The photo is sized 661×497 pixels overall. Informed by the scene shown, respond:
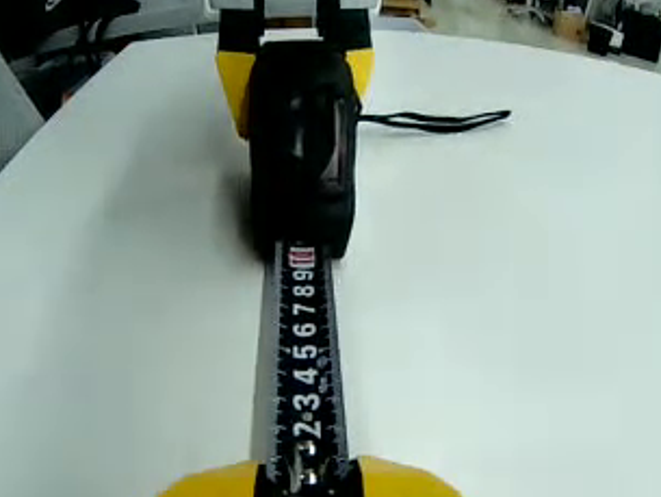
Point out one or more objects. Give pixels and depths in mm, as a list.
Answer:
- case (302, 155): 186 mm
- blade (302, 363): 152 mm

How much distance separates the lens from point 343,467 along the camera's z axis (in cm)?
11.9

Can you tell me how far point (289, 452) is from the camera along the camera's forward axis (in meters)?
0.124

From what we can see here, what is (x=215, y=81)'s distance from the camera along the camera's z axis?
0.391m

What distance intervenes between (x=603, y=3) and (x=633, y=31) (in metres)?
0.422

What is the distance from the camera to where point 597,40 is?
360.7 centimetres

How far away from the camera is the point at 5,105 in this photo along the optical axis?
0.300 metres

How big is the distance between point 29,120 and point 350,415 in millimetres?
361

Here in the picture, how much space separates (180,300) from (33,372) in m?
0.073

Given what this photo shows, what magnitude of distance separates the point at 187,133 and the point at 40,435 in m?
0.232

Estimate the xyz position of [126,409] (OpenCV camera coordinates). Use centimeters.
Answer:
(-7.5, 5.9, 15.0)

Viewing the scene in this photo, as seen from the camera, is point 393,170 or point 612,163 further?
point 612,163

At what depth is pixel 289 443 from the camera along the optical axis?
127mm

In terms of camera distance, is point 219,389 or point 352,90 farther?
point 352,90

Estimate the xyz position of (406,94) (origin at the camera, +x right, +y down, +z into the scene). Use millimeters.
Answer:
(66, -133, 378)

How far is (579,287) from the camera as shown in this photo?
0.207 m

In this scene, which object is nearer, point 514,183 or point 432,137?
point 514,183

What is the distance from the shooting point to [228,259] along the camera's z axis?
213 mm
